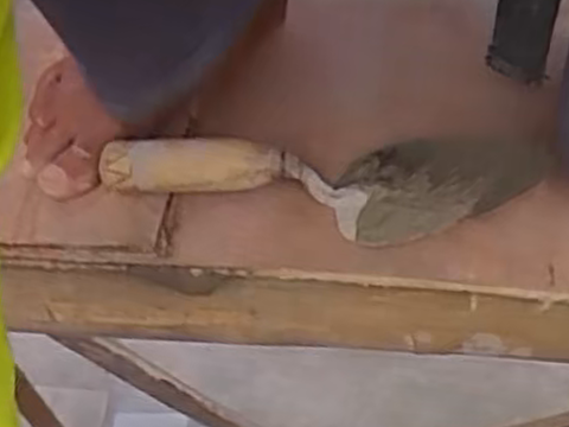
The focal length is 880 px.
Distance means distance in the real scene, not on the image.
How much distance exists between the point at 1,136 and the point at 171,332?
30.2cm

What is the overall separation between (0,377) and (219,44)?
0.936 ft

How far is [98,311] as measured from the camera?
0.57m

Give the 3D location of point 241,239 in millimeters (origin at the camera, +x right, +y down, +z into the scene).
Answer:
(-26, 16, 541)

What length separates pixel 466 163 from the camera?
1.715 ft

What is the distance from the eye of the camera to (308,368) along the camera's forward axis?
8.691 feet

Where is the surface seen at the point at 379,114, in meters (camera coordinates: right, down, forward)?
(0.066, -0.068, 0.606)

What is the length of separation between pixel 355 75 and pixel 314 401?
2060mm

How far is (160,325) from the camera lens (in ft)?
1.88

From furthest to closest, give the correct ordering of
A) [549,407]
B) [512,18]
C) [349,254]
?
[549,407] → [349,254] → [512,18]

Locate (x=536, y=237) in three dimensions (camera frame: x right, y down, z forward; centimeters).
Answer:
(15.5, 1.5, 53.4)

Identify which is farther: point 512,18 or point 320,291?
point 320,291

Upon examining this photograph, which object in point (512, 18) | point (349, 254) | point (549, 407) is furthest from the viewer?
point (549, 407)

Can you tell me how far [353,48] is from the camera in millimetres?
647

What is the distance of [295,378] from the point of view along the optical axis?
8.628 feet

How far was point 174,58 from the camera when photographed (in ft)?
1.68

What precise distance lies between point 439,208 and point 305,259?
86 mm

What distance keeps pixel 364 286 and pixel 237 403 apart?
214.9cm

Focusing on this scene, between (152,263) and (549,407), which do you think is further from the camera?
(549,407)

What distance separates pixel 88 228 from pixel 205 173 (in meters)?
0.08

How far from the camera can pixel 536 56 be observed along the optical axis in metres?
0.36

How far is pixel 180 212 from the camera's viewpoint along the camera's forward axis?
558 mm
